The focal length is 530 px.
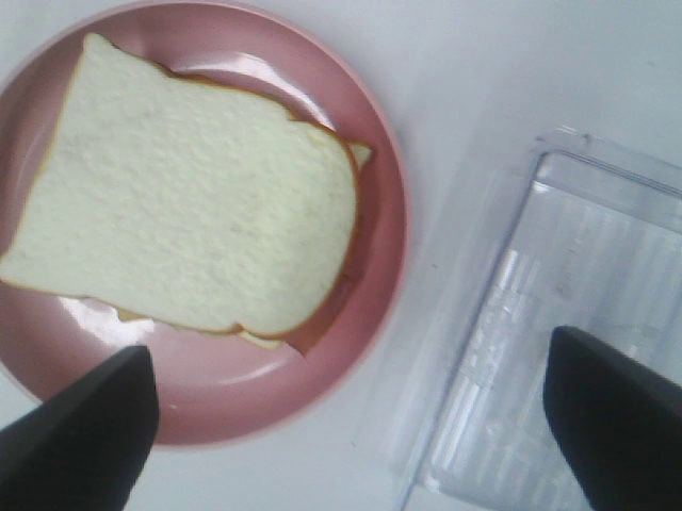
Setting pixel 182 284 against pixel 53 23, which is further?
pixel 53 23

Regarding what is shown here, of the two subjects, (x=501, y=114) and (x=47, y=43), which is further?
(x=501, y=114)

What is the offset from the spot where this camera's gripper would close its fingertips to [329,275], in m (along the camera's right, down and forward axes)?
(-0.005, -0.014, 0.123)

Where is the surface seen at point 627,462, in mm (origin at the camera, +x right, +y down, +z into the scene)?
(48, 38, 91)

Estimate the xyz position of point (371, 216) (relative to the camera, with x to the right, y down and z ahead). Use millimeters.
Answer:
(15, -10, 267)

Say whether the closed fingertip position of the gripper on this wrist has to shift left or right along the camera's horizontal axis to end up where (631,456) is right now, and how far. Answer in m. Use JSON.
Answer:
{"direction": "right", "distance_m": 0.048}

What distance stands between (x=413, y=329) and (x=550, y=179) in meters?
0.11

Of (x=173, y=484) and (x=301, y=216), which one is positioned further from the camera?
(x=173, y=484)

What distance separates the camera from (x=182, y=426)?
256 mm

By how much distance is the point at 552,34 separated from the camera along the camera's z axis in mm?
276

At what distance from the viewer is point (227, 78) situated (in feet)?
0.87

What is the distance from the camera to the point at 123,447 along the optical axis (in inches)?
4.08

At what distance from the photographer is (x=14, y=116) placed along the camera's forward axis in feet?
0.80

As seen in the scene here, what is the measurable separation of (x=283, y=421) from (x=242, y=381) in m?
0.03

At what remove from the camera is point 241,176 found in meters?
0.25

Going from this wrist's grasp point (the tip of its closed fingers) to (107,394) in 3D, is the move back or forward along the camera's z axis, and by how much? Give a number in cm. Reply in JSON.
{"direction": "back", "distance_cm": 2.3}

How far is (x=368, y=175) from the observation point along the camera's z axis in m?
0.27

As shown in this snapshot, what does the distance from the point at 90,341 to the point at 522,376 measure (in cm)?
22.1

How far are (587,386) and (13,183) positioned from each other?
260mm

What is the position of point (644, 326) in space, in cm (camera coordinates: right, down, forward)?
(15.9, 4.7, 28.2)

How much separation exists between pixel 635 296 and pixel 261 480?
8.57 inches

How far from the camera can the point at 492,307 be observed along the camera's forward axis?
27.9 centimetres

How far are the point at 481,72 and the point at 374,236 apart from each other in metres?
0.10

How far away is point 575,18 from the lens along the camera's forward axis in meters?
0.28

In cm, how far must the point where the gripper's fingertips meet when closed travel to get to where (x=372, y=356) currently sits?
16.2
